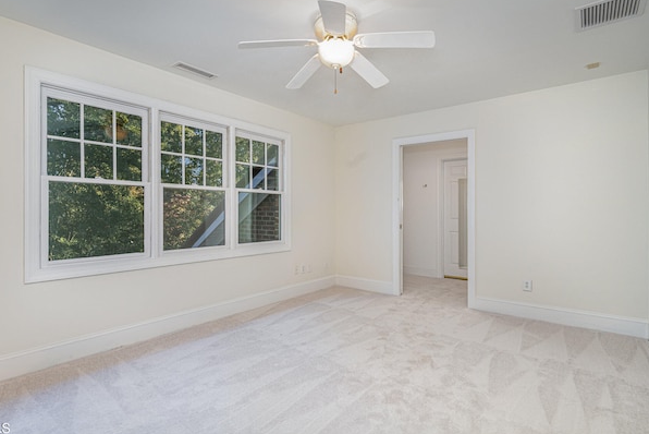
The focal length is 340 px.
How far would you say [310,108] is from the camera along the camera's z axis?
4426mm

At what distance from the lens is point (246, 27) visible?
2486 millimetres

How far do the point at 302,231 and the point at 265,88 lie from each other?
2012 millimetres

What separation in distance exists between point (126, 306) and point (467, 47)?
3.66 m

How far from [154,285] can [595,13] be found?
13.4 ft

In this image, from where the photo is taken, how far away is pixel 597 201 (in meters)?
3.45

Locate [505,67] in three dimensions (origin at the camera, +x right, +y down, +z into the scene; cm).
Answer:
(167, -138, 313)

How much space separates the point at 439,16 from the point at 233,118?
2.44 m

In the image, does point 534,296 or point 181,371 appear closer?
point 181,371

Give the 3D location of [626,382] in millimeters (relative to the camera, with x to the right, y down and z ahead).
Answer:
(2101, 1148, 2370)

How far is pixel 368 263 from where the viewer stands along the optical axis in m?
5.13

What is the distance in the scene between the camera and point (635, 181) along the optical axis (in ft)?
10.7

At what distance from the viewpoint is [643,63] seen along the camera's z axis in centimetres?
306

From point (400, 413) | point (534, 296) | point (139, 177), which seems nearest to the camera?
point (400, 413)

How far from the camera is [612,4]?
2196 millimetres

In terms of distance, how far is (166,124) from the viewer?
335 cm

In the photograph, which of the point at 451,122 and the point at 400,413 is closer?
the point at 400,413

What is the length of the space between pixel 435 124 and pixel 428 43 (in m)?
2.54

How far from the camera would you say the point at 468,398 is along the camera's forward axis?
7.11 ft

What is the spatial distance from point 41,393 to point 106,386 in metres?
0.38

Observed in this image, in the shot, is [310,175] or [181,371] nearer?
[181,371]

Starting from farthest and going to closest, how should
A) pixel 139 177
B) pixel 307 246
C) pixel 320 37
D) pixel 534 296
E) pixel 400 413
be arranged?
pixel 307 246
pixel 534 296
pixel 139 177
pixel 320 37
pixel 400 413

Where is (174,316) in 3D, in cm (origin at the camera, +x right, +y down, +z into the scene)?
(-149, 99, 335)
